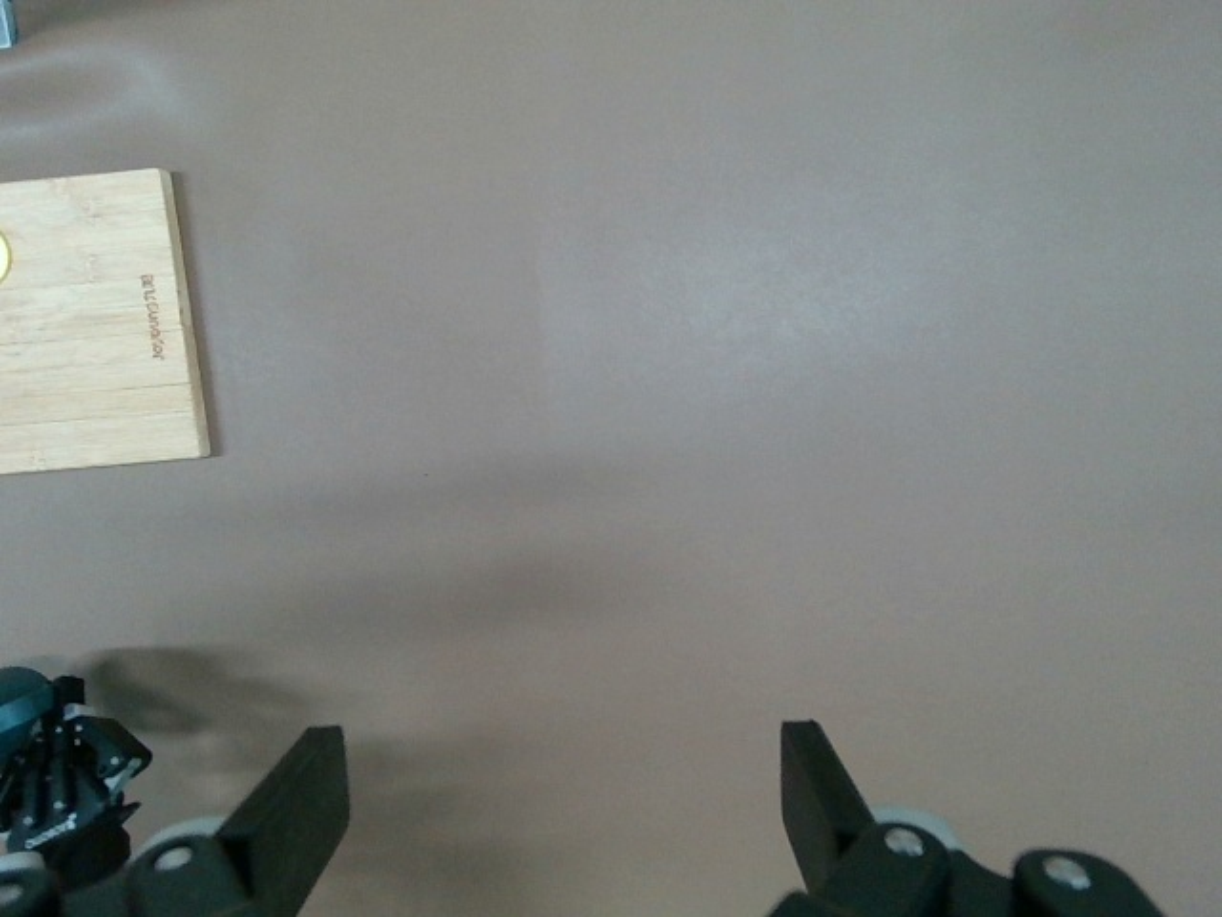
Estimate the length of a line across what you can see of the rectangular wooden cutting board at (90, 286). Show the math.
Real size ≈ 23.6 cm
Opposite edges: (81, 177), (105, 465)
Size in pixels = √((105 - 81)² + (465 - 177)²) = 289 px
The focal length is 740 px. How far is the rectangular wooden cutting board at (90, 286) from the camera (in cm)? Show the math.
Distance from the camera = focal length × real size / size in pixels = 740 × 23.6 / 289 = 60.4 cm
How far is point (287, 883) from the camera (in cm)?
12.2
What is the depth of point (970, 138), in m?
0.57
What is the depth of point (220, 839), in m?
0.11
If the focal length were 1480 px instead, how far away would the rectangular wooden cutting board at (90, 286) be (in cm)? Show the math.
Distance from the camera = focal length × real size / size in pixels = 1480 × 23.6 / 289 = 120.9 cm
